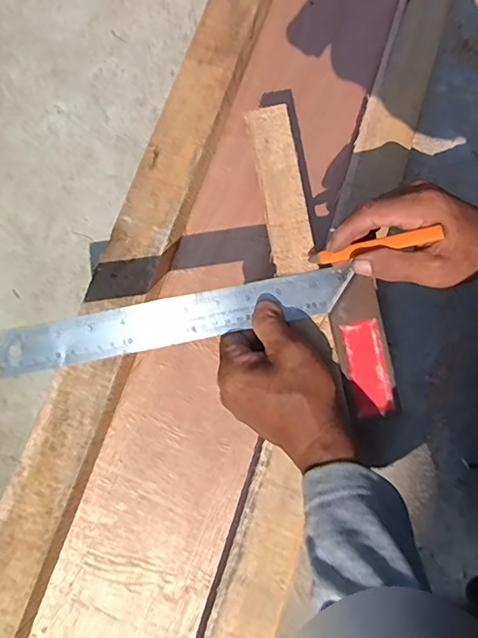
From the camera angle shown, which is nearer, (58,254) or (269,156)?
(269,156)

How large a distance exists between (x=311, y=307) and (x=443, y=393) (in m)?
0.194

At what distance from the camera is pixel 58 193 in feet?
1.802

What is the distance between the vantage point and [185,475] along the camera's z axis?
0.507 meters

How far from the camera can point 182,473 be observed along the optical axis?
508 millimetres

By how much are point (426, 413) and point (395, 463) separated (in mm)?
57

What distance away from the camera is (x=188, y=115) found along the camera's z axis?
18.58 inches

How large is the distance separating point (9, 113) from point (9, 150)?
0.167 feet

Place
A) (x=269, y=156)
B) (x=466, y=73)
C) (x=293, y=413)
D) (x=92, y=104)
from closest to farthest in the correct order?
1. (x=293, y=413)
2. (x=269, y=156)
3. (x=466, y=73)
4. (x=92, y=104)

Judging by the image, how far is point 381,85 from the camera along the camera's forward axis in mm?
442

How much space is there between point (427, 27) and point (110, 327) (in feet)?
1.457

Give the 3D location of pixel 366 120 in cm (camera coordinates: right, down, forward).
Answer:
(13.5, -21.1, 44.5)

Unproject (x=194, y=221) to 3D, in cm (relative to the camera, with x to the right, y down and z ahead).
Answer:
(-4.7, -11.3, 51.1)

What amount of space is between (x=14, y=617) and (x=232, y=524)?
0.192 metres

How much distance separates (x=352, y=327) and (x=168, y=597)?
1.009ft

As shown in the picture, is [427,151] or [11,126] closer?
[427,151]

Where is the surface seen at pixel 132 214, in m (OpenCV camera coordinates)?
(-0.106, -0.113, 0.480)

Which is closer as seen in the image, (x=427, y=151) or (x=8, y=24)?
(x=427, y=151)

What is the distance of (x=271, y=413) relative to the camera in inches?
13.70

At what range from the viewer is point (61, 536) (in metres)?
0.498

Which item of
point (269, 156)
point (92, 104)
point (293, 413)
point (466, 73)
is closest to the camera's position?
point (293, 413)

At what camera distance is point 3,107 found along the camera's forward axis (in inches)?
22.14

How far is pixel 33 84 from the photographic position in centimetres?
55.9
